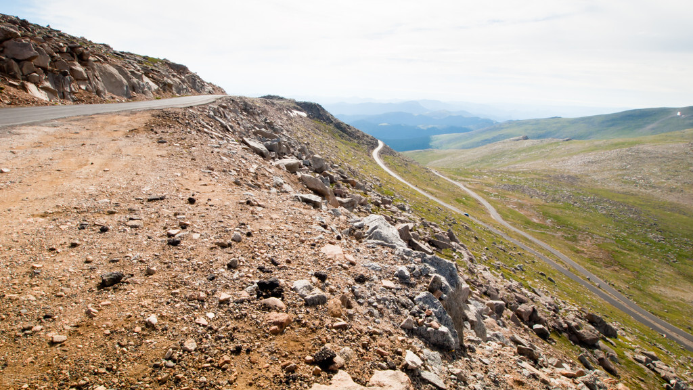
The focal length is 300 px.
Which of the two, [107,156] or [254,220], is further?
[107,156]

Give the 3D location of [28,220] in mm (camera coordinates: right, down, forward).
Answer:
(-11822, 944, 11234)

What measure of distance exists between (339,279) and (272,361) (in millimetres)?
4440

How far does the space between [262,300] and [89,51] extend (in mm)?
50993

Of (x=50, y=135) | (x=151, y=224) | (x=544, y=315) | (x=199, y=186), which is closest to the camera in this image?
(x=151, y=224)

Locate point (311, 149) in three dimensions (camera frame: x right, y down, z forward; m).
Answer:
(-6.41, -8.28, 55.53)

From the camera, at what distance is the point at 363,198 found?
3080 cm

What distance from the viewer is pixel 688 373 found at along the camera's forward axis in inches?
1555

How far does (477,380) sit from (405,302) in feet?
11.0

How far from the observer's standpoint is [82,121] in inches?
1003

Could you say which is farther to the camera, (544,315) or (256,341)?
(544,315)

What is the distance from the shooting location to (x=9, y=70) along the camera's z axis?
3191cm

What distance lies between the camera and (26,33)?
115 feet

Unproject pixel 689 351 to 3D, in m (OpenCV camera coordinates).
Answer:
(55.63, 25.38, 48.91)

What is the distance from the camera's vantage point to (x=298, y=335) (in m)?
8.45

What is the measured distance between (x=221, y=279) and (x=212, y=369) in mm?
3197

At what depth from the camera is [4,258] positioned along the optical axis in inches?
358

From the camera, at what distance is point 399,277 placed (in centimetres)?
1311

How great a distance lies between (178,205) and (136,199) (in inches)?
77.1

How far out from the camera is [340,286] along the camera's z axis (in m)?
11.1

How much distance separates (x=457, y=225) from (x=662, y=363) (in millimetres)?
31758

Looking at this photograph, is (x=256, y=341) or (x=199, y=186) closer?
(x=256, y=341)

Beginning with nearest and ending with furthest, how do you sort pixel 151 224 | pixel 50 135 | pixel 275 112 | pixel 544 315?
pixel 151 224, pixel 50 135, pixel 544 315, pixel 275 112
